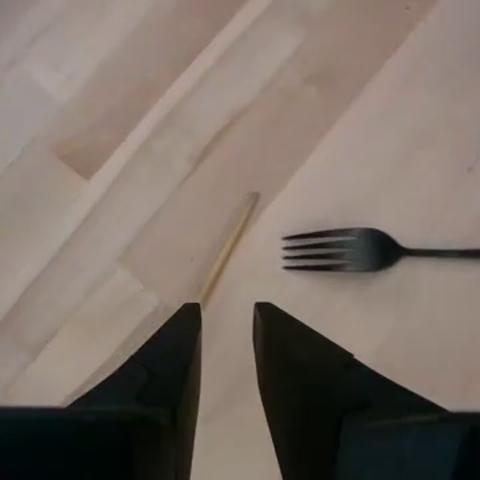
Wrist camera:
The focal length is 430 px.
Q: From the tips of the fingers, how far is it to the black fork at column 422, row 250 in centimeters? Just the number.
A: 17.7
